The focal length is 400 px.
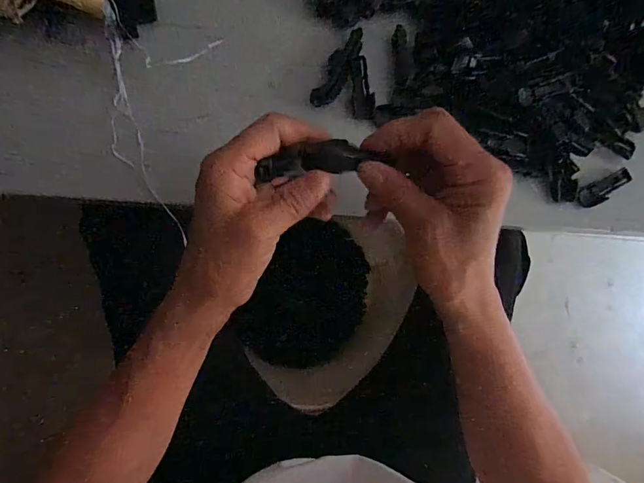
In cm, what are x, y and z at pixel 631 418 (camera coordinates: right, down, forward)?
(73.7, 42.2, 94.2)

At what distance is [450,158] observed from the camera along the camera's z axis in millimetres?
209

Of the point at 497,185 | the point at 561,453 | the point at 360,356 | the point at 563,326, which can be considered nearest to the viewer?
the point at 497,185

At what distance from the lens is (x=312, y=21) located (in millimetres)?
327

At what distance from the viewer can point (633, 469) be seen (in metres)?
0.923

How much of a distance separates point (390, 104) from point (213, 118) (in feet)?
0.471

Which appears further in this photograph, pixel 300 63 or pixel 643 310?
pixel 643 310

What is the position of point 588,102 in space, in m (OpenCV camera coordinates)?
(0.221, -0.115, 0.328)

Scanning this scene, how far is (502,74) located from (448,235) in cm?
17.6

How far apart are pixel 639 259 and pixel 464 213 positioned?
1001 millimetres

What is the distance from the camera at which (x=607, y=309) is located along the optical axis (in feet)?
3.073

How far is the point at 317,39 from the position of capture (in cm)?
32.6

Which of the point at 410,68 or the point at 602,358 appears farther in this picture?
the point at 602,358

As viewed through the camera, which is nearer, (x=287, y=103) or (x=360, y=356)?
(x=287, y=103)

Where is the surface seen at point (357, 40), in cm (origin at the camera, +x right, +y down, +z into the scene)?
(2.9, -16.6, 32.6)

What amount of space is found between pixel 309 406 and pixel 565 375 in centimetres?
75.5

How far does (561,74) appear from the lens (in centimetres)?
31.4

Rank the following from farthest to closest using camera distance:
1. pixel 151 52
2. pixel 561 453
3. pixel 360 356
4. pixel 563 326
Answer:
pixel 563 326, pixel 360 356, pixel 151 52, pixel 561 453

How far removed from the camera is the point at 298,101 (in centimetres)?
31.8

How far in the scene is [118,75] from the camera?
30.2cm

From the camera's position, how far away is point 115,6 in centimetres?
30.3

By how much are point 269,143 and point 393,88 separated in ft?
0.502

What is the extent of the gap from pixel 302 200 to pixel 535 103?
220 millimetres
